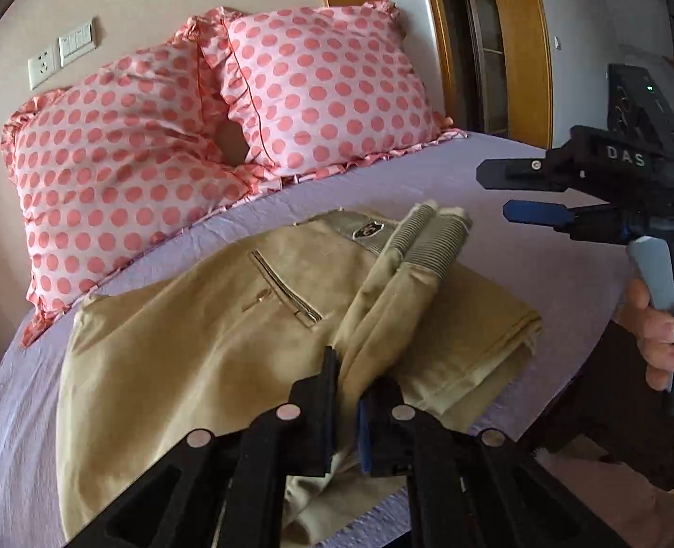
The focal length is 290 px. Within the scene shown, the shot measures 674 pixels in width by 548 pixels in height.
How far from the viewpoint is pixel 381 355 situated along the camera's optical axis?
99 millimetres

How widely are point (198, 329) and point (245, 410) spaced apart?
0.225 ft

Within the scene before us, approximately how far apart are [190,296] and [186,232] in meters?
0.276

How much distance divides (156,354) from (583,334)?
0.887ft

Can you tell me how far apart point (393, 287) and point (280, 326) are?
0.198 feet

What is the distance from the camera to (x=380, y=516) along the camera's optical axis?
9.1cm

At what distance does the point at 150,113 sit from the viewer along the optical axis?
355 millimetres

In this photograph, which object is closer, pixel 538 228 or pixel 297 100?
pixel 538 228

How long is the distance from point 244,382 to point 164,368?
5.9cm

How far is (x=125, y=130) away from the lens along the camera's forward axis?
13.26 inches

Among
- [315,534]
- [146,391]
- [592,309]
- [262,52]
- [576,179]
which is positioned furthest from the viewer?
[262,52]

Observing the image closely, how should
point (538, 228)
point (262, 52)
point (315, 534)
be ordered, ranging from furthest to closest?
point (262, 52) > point (538, 228) > point (315, 534)

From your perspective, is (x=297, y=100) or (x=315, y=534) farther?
(x=297, y=100)

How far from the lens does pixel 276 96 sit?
41.1 centimetres

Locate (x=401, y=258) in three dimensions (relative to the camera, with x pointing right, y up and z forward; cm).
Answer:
(3.0, 0.7, 13.4)

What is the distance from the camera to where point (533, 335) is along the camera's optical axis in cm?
12.7

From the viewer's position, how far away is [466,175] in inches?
14.83

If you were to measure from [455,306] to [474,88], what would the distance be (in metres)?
1.718

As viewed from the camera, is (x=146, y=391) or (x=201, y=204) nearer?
(x=146, y=391)

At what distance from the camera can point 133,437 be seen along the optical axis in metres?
0.117

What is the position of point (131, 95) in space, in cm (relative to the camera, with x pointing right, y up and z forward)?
(-34.4, 30.0, 32.3)

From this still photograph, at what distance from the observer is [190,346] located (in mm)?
149

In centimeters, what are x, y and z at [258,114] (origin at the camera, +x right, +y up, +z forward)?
(-13.9, 28.1, 44.5)
